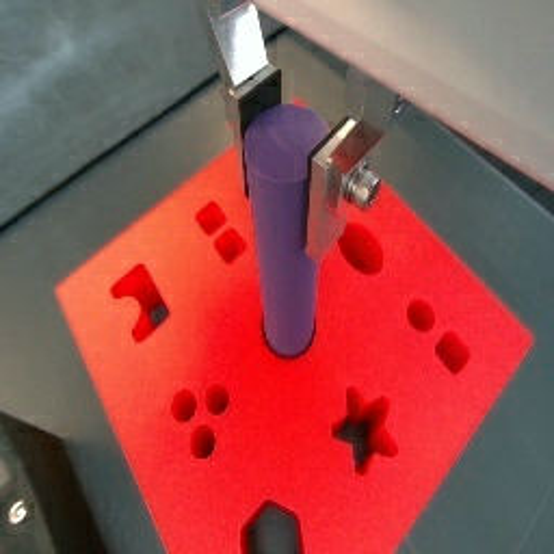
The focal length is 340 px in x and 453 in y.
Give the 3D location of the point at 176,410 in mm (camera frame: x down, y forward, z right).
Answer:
(61, 206, -58)

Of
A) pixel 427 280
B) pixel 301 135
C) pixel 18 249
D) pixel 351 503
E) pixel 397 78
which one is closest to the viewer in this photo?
pixel 397 78

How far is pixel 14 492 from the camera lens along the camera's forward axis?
227 millimetres

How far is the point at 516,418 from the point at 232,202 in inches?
9.49

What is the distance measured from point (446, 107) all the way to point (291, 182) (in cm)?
5.7

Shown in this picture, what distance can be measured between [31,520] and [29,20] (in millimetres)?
320

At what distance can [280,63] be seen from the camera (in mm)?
396

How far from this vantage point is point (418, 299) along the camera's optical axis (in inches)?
8.93

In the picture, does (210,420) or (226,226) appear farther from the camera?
(226,226)

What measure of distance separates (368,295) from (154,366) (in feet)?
0.471

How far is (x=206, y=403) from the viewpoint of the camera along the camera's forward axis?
20.4 cm

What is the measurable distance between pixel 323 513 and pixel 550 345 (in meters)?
0.218

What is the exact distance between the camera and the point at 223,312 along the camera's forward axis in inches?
8.83

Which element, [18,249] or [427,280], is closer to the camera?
[427,280]

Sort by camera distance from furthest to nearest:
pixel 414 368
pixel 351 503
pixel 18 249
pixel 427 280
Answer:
pixel 18 249
pixel 427 280
pixel 414 368
pixel 351 503

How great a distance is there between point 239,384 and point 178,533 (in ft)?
0.220

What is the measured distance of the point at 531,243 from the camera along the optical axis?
0.981ft

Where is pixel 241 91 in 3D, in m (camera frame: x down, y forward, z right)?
(-0.053, 0.128, -0.011)

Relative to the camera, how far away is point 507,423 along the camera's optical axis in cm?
24.3

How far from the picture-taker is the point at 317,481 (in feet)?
0.609

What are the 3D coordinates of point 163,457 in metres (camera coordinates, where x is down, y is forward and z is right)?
(0.077, 0.191, -0.061)

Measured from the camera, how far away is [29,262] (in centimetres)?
30.0

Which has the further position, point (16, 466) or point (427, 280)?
point (427, 280)
